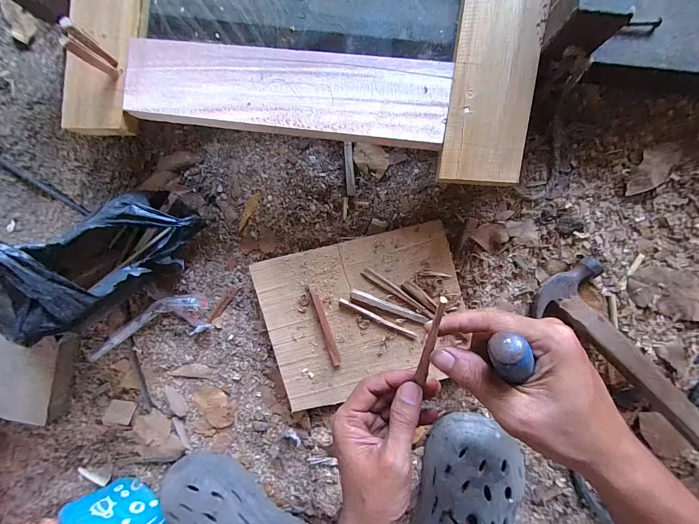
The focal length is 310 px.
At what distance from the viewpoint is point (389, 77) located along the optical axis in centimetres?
31.1

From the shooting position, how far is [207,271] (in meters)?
0.457

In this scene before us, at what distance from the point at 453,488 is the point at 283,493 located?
249 millimetres

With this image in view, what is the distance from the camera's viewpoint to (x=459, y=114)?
0.304 meters

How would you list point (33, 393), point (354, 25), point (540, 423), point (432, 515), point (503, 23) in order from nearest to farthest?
point (540, 423), point (503, 23), point (354, 25), point (432, 515), point (33, 393)

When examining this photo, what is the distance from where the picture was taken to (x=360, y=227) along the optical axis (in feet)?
1.388

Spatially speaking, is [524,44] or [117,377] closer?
[524,44]

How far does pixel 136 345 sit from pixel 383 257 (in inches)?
15.20

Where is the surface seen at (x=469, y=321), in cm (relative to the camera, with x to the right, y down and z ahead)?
(8.4, 4.2, 22.0)

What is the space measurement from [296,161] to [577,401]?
0.385 m

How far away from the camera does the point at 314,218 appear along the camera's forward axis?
0.428 metres

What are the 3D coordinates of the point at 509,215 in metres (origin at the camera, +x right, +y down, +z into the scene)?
(0.198, -0.058, 0.390)

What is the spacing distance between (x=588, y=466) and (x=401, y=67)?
35.3cm

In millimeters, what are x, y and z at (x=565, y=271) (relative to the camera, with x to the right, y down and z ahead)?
(263, 11, 382)

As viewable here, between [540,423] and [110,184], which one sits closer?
[540,423]

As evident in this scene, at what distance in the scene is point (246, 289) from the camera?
443 mm

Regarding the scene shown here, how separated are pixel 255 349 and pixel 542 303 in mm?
379

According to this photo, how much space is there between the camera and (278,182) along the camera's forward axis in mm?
432

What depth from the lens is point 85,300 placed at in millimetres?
306

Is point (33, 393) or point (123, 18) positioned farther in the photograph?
point (33, 393)

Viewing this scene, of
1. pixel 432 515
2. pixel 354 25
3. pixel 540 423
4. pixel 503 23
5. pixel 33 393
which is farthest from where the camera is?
pixel 33 393

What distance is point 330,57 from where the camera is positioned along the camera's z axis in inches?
12.55

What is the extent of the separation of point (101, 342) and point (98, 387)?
6.9 centimetres
